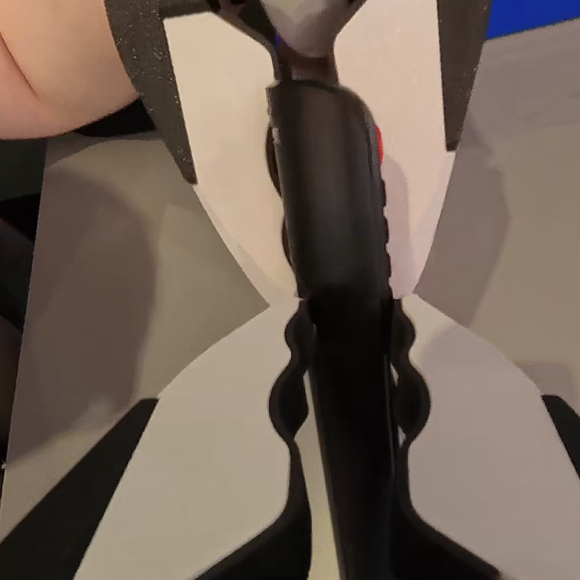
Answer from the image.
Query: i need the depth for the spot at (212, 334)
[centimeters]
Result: 34.5 centimetres
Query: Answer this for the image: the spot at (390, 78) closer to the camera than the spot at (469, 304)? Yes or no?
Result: Yes
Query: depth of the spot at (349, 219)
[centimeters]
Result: 11.8 centimetres
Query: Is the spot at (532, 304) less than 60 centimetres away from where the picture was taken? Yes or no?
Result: Yes
